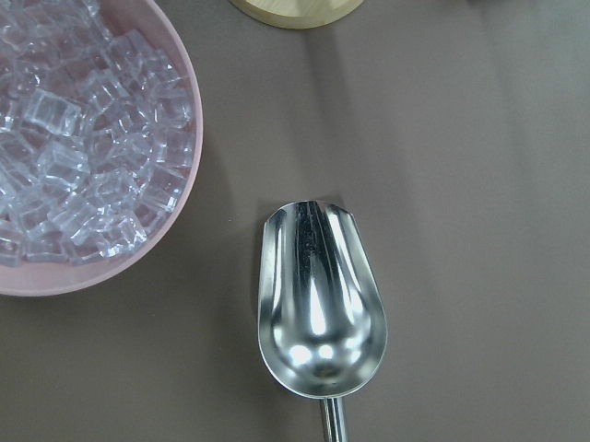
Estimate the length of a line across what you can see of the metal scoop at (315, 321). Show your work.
Physical size: about 9.6 cm
Edge pixels: (258, 321), (385, 321)
Size in pixels = 385 - 258 = 127 px
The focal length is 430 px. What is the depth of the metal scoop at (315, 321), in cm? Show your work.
Depth = focal length * physical size / size in pixels = 430 * 9.6 / 127 = 32.5 cm
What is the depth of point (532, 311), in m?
0.370
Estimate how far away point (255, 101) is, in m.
0.337
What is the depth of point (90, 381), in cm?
35.0
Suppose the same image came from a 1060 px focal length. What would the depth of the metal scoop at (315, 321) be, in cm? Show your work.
Depth = focal length * physical size / size in pixels = 1060 * 9.6 / 127 = 80.1 cm
